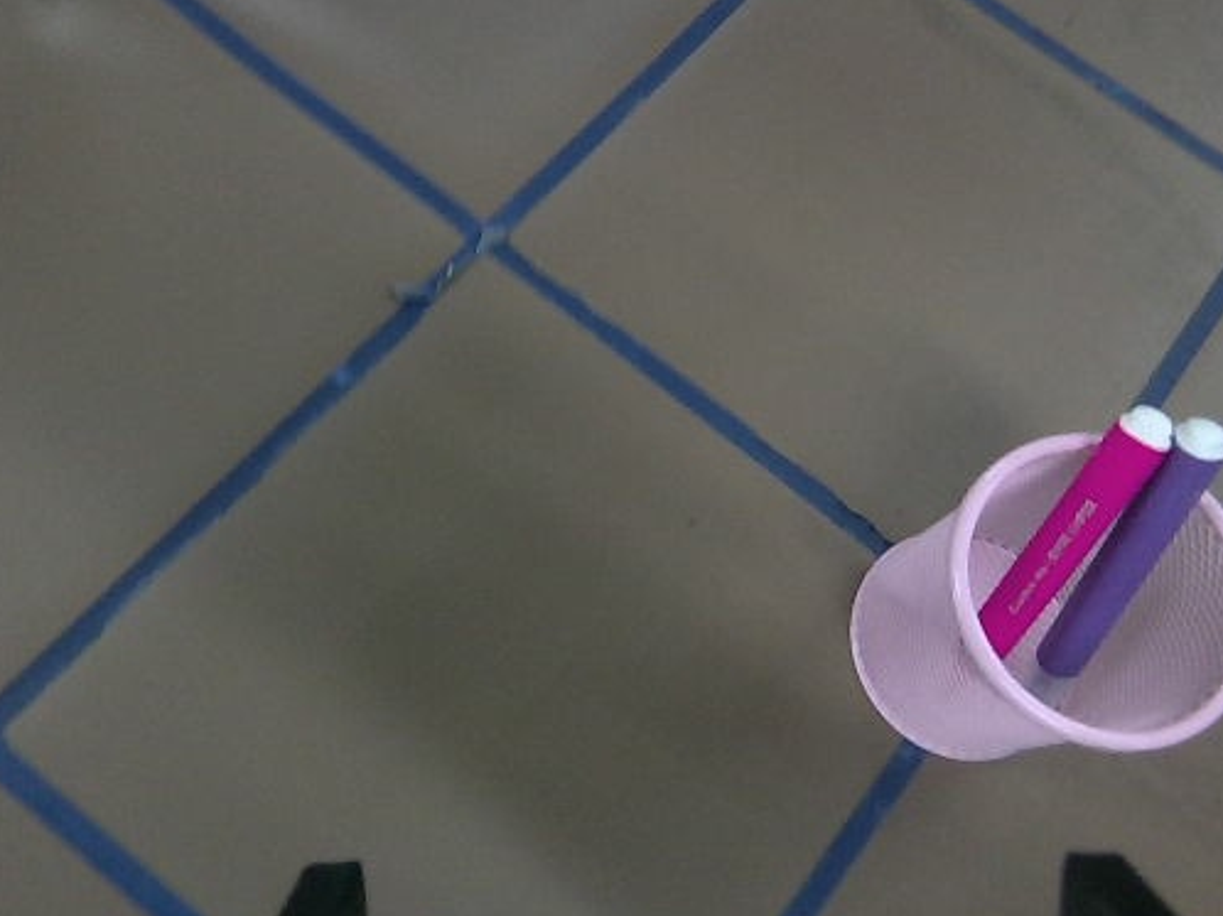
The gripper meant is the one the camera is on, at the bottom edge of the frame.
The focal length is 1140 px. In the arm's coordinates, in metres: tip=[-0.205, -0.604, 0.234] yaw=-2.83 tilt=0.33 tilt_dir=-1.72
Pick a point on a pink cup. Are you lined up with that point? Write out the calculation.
Pink cup: at (1170, 666)
Where the gripper would land: (553, 771)
Error right in the image ≈ 0.174 m
Error up in the image ≈ 0.031 m
Image right, in the arm's axes = (cos(yaw), sin(yaw)) = (cos(-2.83), sin(-2.83)) = (-0.952, -0.307)
Image up, in the arm's axes = (-sin(yaw), cos(yaw)) = (0.307, -0.952)
Move = error right × image right + error up × image up = 0.174 × (-0.952, -0.307) + 0.031 × (0.307, -0.952) = (-0.156, -0.083) m
New position = tip + move = (-0.205, -0.604) + (-0.156, -0.083) = (-0.361, -0.687) m
Length of the move = √((-0.156)² + (-0.083)²) = 0.177 m
Lined up (within 0.02 m)? 0.177 ≥ 0.02, so no
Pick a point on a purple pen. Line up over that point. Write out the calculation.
Purple pen: at (1165, 504)
Where the gripper would land: (553, 771)
Error right in the image ≈ 0.155 m
Error up in the image ≈ 0.074 m
Image right, in the arm's axes = (cos(yaw), sin(yaw)) = (cos(-2.83), sin(-2.83)) = (-0.952, -0.307)
Image up, in the arm's axes = (-sin(yaw), cos(yaw)) = (0.307, -0.952)
Move = error right × image right + error up × image up = 0.155 × (-0.952, -0.307) + 0.074 × (0.307, -0.952) = (-0.125, -0.118) m
New position = tip + move = (-0.205, -0.604) + (-0.125, -0.118) = (-0.330, -0.722) m
Length of the move = √((-0.125)² + (-0.118)²) = 0.172 m
Already lined up (within 0.02 m)? 0.172 ≥ 0.02, so no
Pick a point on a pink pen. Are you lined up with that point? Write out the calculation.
Pink pen: at (1133, 450)
Where the gripper would land: (553, 771)
Error right in the image ≈ 0.143 m
Error up in the image ≈ 0.087 m
Image right, in the arm's axes = (cos(yaw), sin(yaw)) = (cos(-2.83), sin(-2.83)) = (-0.952, -0.307)
Image up, in the arm's axes = (-sin(yaw), cos(yaw)) = (0.307, -0.952)
Move = error right × image right + error up × image up = 0.143 × (-0.952, -0.307) + 0.087 × (0.307, -0.952) = (-0.109, -0.127) m
New position = tip + move = (-0.205, -0.604) + (-0.109, -0.127) = (-0.314, -0.731) m
Length of the move = √((-0.109)² + (-0.127)²) = 0.167 m
Lined up (within 0.02 m)? 0.167 ≥ 0.02, so no
